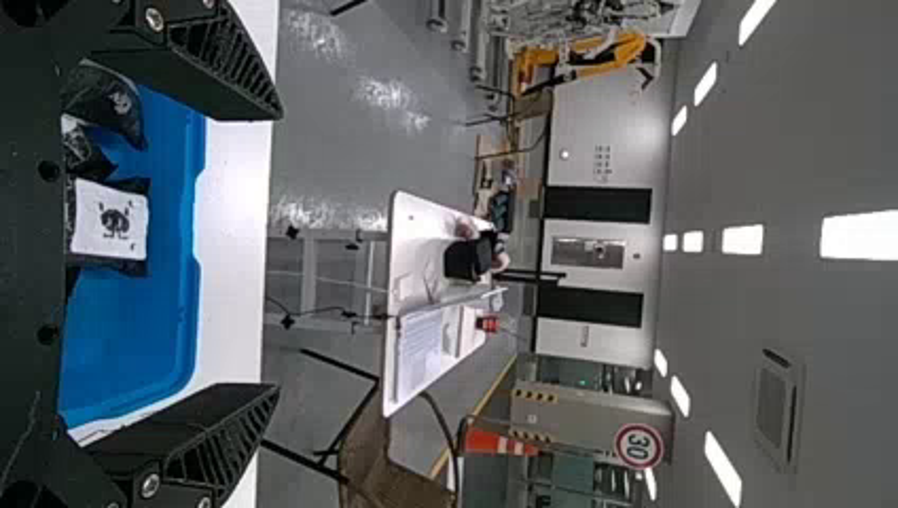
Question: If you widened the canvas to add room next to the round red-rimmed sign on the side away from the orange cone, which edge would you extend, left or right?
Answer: Right.

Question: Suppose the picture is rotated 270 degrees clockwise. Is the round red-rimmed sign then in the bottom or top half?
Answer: Top.

